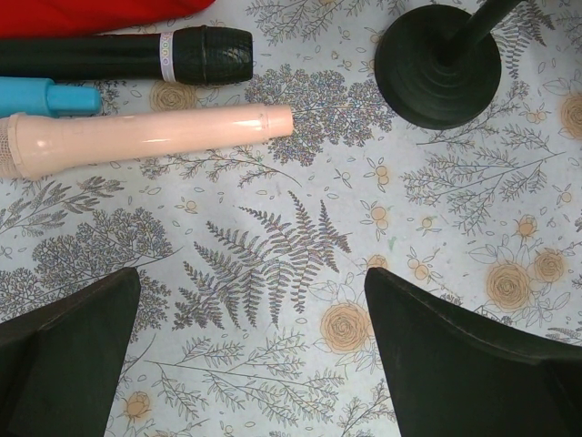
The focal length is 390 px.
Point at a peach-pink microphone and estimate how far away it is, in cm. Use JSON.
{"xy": [29, 146], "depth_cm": 27.1}
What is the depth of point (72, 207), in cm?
31.2
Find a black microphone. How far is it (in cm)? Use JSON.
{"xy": [200, 55], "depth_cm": 29.0}
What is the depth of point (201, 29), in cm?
29.3
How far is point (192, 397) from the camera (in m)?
0.303
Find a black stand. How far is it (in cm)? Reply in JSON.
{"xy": [438, 63], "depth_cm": 32.4}
